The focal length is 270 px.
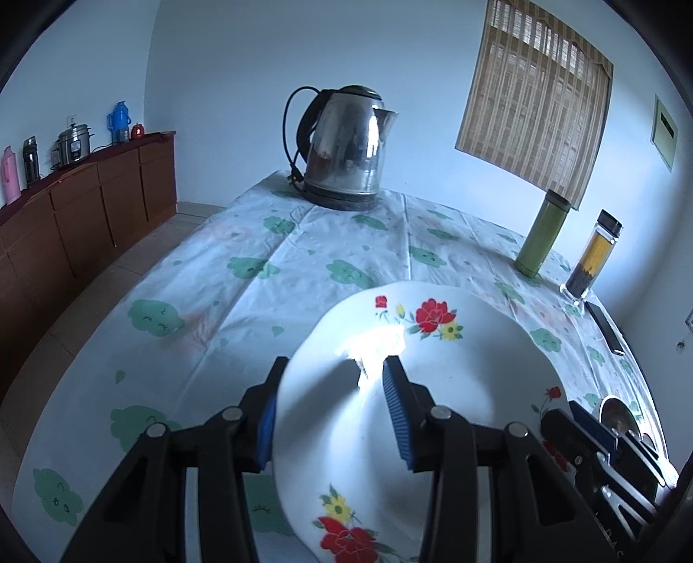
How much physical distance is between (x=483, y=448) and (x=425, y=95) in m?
1.816

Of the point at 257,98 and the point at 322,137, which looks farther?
the point at 257,98

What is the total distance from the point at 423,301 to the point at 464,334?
1.38 inches

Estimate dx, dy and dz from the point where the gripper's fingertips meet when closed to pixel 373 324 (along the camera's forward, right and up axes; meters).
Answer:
(0.007, 0.018, 0.020)

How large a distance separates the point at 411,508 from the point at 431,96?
6.052 feet

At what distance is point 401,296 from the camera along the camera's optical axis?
0.147 meters

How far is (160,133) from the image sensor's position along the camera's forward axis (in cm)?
146.6

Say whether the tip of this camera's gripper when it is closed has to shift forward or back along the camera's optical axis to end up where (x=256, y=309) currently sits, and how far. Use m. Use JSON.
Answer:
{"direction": "forward", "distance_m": 0.124}

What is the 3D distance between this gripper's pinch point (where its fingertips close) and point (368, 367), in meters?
0.016

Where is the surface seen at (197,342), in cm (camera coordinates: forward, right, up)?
(21.1, -12.6, -4.1)

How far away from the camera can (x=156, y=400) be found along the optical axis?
16.0 centimetres

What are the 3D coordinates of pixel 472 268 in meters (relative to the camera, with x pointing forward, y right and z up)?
(0.410, 0.228, 0.048)

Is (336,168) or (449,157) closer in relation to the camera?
(336,168)

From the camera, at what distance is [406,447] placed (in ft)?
0.238

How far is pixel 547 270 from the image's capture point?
1.688ft

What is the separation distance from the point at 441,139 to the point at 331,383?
1.788 m

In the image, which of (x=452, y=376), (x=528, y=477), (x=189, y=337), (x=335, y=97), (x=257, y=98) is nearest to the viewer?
(x=528, y=477)

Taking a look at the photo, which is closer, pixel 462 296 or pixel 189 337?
pixel 462 296

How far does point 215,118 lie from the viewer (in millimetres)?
1504

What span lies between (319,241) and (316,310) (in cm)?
14.4

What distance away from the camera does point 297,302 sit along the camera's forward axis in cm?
27.7

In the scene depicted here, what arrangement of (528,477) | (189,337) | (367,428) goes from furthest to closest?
(189,337)
(367,428)
(528,477)

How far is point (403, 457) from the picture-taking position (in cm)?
7.3

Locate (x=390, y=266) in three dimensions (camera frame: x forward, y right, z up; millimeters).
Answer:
(360, 72, 41)

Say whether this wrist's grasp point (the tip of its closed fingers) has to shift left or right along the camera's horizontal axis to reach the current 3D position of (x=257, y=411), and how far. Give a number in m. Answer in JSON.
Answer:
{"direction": "left", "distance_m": 0.027}

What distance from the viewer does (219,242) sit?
0.338m

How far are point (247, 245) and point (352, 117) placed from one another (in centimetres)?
30.5
